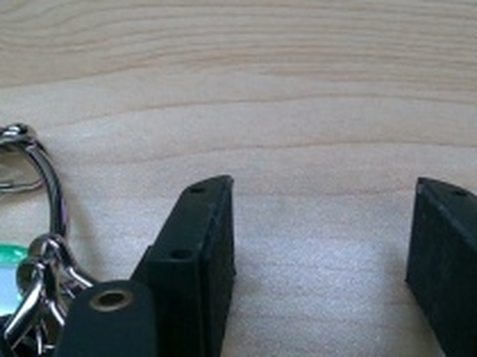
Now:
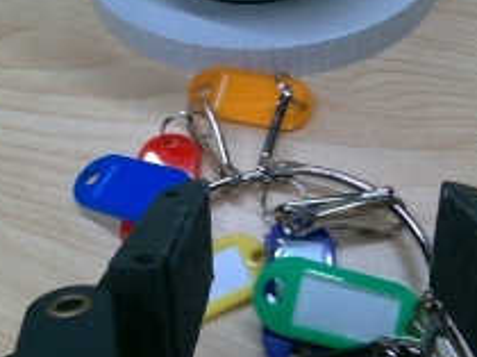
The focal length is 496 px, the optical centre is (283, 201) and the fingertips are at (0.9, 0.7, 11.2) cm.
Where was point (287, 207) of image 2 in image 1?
out of view
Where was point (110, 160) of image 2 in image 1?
out of view
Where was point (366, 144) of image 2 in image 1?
[23, 82]
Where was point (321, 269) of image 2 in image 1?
out of view
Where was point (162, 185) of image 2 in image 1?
out of view
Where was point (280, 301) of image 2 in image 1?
out of view
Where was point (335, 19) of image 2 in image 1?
out of view
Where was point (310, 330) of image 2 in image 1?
out of view
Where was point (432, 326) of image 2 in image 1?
[42, 292]
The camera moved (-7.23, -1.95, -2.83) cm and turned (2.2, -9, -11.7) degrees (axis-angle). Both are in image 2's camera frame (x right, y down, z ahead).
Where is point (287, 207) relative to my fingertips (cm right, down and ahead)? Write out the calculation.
Same point in image 1: out of view, so can't triangulate
Depth ≈ 15.3 cm
Right of the camera = (x − centre x) × depth ÷ focal length = (287 − 283) × 15.3 ÷ 496 = 0.1 cm
Down from the camera = (y − centre y) × depth ÷ focal length = (207 − 201) × 15.3 ÷ 496 = 0.2 cm
Offset = (right, down, depth) − fingertips = (0.1, 0.2, 15.3) − (0.9, 0.7, 11.2) = (-0.8, -0.5, 4.1) cm
Between the fingers? no
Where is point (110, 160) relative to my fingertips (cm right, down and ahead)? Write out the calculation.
Same point in image 1: out of view, so can't triangulate
Depth ≈ 16.5 cm
Right of the camera = (x − centre x) × depth ÷ focal length = (110 − 283) × 16.5 ÷ 496 = -5.8 cm
Down from the camera = (y − centre y) × depth ÷ focal length = (160 − 201) × 16.5 ÷ 496 = -1.4 cm
Offset = (right, down, depth) − fingertips = (-5.8, -1.4, 16.5) − (0.9, 0.7, 11.2) = (-6.7, -2.1, 5.3) cm
Between the fingers? no
